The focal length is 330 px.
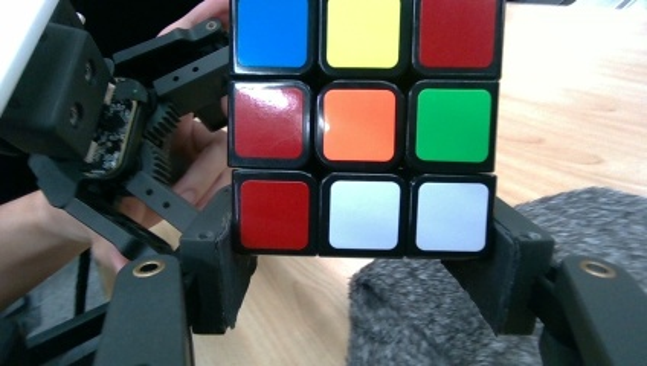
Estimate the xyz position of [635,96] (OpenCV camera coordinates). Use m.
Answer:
(0.264, -0.072, 0.278)

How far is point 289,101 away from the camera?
71 mm

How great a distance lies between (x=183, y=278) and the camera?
67 mm

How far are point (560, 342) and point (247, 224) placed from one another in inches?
2.62

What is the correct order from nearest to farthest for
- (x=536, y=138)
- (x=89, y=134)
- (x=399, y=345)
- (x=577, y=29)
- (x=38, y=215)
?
(x=89, y=134)
(x=399, y=345)
(x=38, y=215)
(x=536, y=138)
(x=577, y=29)

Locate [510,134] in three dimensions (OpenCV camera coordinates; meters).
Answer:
(0.163, -0.041, 0.286)

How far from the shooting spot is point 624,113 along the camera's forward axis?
268mm

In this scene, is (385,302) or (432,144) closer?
(432,144)

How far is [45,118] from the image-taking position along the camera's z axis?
0.328 ft

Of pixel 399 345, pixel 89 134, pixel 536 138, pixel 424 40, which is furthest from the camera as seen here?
pixel 536 138

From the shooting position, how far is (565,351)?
2.39 inches

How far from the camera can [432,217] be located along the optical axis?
73mm

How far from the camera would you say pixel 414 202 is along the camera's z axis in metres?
0.073

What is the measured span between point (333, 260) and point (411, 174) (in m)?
0.182

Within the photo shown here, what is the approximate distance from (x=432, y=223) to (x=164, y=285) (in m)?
0.056

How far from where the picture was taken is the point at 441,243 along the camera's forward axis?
0.074m

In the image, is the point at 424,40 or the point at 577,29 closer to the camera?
the point at 424,40

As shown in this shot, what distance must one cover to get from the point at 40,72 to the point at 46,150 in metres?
0.028

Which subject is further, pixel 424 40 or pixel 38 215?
pixel 38 215

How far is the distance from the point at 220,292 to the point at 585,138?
0.305 meters

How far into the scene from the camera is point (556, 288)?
0.063 m

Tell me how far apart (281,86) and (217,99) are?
0.106 metres

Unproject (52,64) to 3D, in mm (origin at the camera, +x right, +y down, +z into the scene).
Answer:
(-85, -37, 103)
